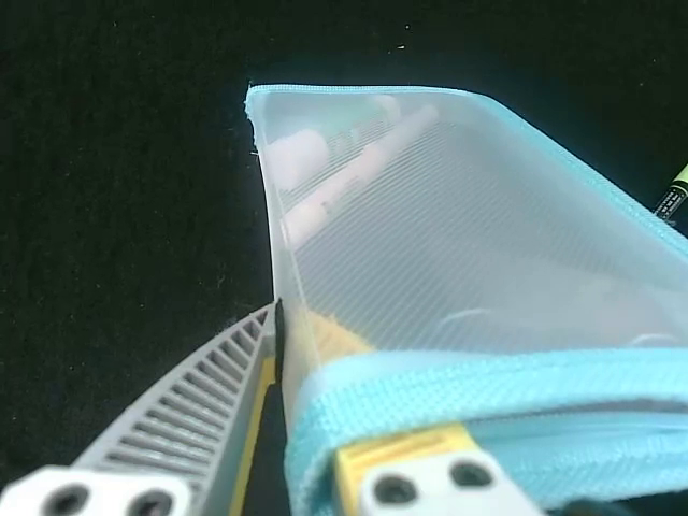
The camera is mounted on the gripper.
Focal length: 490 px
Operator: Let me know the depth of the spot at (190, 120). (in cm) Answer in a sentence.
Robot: Measured from the camera, the spot at (190, 120) is 26.1 centimeters away.
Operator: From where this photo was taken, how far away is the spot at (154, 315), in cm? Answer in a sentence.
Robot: From where the picture was taken, the spot at (154, 315) is about 25.1 centimeters away.
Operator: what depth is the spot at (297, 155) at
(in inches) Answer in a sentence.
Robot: The range from the camera to the spot at (297, 155) is 9.6 inches.
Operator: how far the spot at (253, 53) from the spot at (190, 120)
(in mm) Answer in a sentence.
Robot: The segment joining the spot at (253, 53) and the spot at (190, 120) has a length of 51 millimeters.
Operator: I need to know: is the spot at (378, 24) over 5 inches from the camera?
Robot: yes
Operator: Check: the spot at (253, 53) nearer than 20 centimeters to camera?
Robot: no
